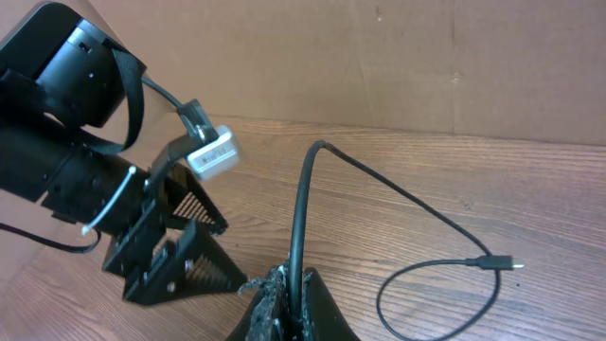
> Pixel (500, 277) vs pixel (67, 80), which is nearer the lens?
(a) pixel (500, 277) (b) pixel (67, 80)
(b)
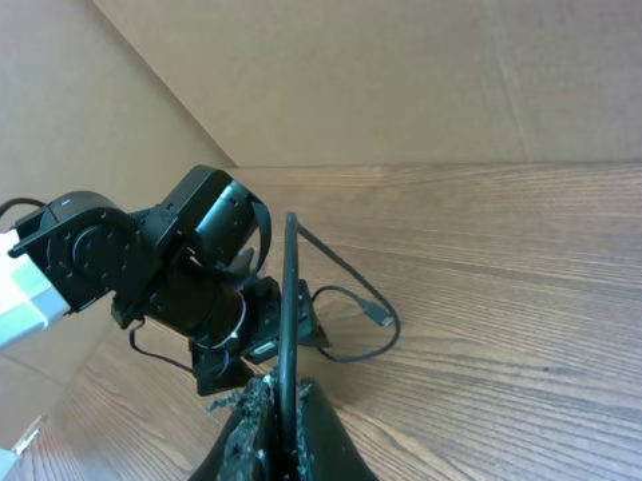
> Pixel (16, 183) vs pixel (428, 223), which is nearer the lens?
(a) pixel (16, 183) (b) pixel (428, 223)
(b)
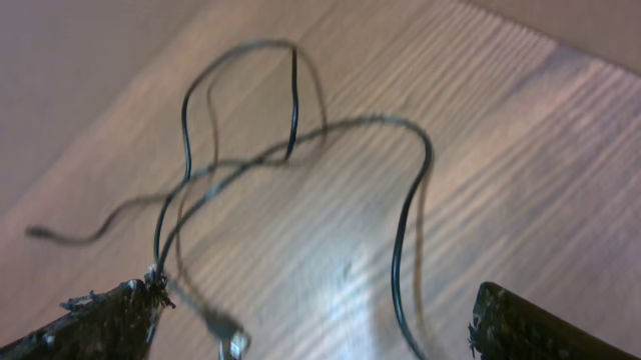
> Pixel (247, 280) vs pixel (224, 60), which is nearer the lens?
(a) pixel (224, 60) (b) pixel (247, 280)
(b)
